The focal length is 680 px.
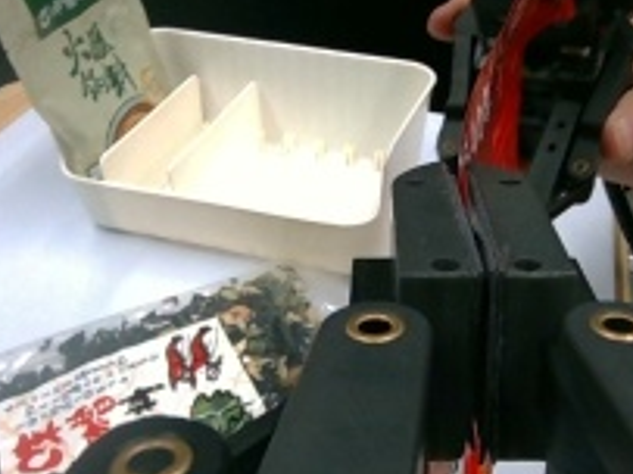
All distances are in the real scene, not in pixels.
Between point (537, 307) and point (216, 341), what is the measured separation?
0.313 metres

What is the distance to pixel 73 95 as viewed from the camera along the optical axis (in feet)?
1.541

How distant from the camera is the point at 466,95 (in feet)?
0.829

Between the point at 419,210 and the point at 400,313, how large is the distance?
1.07 inches

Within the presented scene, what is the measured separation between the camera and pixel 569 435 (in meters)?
0.077

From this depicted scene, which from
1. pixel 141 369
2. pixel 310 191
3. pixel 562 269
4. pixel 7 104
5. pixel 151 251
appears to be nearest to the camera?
pixel 562 269

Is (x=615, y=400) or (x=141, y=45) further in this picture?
(x=141, y=45)

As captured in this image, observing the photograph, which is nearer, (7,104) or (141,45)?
(141,45)

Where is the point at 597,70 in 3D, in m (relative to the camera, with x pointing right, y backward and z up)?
(0.103, -0.239, 0.062)

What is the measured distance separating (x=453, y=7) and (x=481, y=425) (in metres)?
0.231

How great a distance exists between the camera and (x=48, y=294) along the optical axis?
0.456m

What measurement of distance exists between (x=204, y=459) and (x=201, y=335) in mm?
331

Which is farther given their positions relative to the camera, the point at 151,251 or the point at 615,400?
the point at 151,251

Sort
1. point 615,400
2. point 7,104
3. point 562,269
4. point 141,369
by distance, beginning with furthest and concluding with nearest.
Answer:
1. point 7,104
2. point 141,369
3. point 562,269
4. point 615,400

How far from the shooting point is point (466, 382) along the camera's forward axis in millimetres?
86

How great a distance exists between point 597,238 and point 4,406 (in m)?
0.382

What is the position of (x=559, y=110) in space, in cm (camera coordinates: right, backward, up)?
(8.8, -23.6, 4.6)

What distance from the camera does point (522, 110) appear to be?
0.815 feet

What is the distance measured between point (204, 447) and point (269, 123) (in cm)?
49.6

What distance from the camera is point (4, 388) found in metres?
0.380

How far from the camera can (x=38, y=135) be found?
0.609 meters

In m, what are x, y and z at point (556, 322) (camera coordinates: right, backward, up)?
(0.030, -0.082, -0.011)

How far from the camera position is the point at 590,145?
231 millimetres
